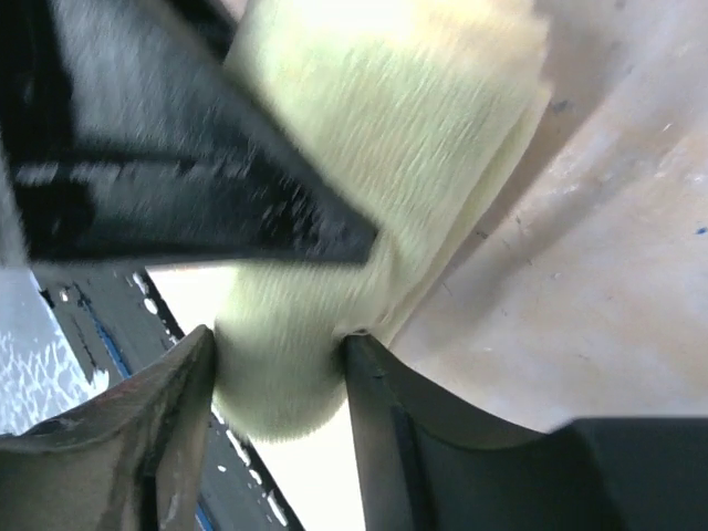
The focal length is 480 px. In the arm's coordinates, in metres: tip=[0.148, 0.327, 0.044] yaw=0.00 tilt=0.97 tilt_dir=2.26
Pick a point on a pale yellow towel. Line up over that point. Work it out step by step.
Pale yellow towel: at (397, 85)
Where the gripper would land: (283, 334)
Offset right in the image ≈ 0.046 m
Offset up in the image ≈ 0.066 m
Image right, in the arm's axes = (cos(yaw), sin(yaw)) = (cos(0.00), sin(0.00)) = (1.000, 0.000)
Image up, in the arm's axes = (-sin(yaw), cos(yaw)) = (0.000, 1.000)
Move = offset right · image right + offset up · image up = 0.046 · (1.000, 0.000) + 0.066 · (0.000, 1.000) = (0.046, 0.066) m
Goal = tip + move = (0.148, 0.327) + (0.046, 0.066) = (0.194, 0.393) m
Distance to move = √(0.046² + 0.066²) = 0.080 m
Lined up before moving (within 0.02 m)? 0.080 ≥ 0.02, so no
